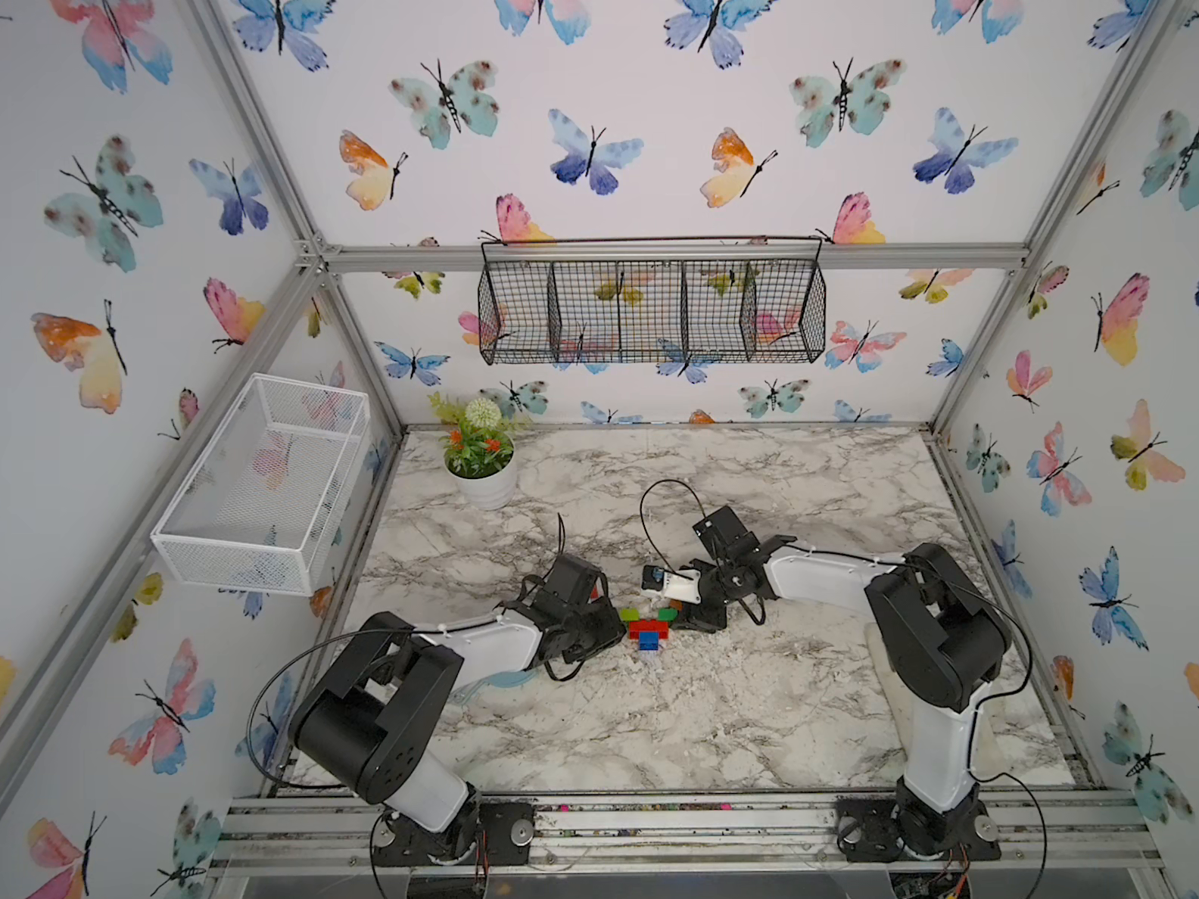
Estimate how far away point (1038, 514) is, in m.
0.956
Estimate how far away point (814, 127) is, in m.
0.827
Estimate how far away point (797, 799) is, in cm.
78.4
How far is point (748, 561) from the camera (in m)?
0.722
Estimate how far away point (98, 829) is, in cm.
58.6
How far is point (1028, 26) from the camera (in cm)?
73.6
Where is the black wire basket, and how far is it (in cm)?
(660, 298), 99.0 cm
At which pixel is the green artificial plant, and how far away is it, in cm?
(478, 442), 98.8 cm
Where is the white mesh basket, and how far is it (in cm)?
(272, 486), 88.4 cm
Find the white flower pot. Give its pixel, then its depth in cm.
(487, 491), 104.6 cm
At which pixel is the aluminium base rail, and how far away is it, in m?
(1052, 830), 0.770 m
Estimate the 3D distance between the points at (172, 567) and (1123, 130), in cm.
133.0
